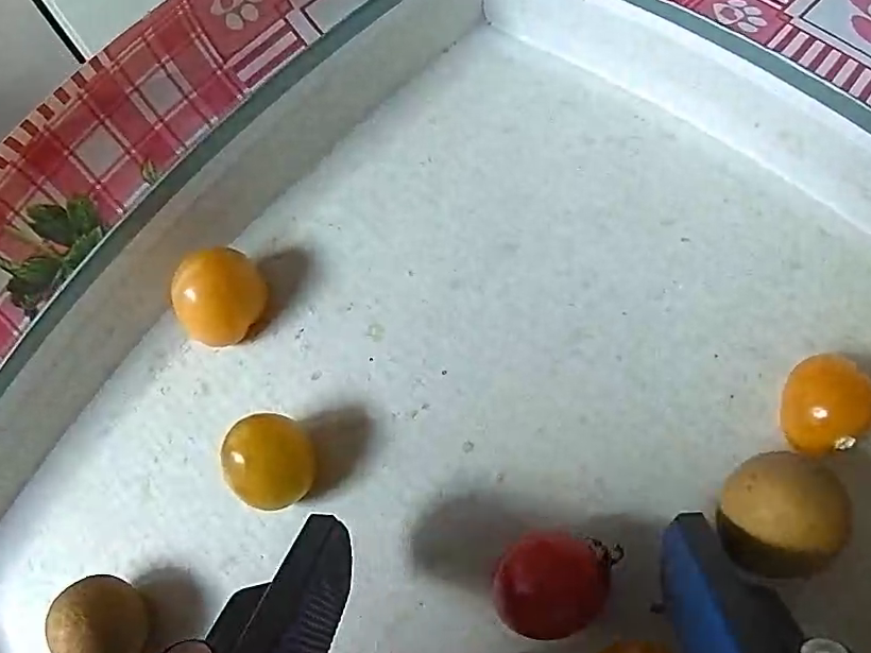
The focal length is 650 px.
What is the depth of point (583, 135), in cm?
17.4
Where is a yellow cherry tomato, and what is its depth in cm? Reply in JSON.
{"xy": [268, 451], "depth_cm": 13.0}
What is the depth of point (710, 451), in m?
0.138
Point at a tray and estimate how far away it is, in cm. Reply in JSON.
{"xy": [551, 225], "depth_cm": 16.4}
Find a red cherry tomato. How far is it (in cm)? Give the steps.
Location: (551, 580)
Edges: (496, 571), (606, 602)
Apparent span = √((606 − 496)² + (602 − 571)²) = 114 px
True span ≈ 2.1 cm
Depth = focal length × true span ÷ apparent span = 650 × 2.1 ÷ 114 = 12.0 cm
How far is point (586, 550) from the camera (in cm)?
11.8
